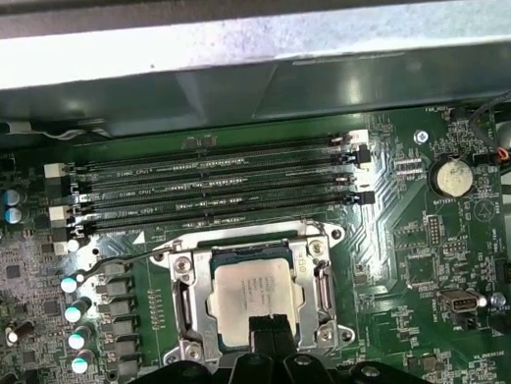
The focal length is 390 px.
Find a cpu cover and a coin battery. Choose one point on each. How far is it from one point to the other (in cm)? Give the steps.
Cpu cover: pixel (319, 287), depth ≈ 20.3 cm
Coin battery: pixel (449, 178), depth ≈ 20.5 cm
Difference across the image ≈ 9.0 cm
Depth difference = 20.5 − 20.3 = 0.2 cm
Straight-line distance = √(difference across the image² + depth difference²) = √(9.0² + 0.2²) = 9.0 cm
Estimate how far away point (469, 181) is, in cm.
20.6
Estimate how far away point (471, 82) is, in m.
0.155
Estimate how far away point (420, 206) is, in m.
0.211
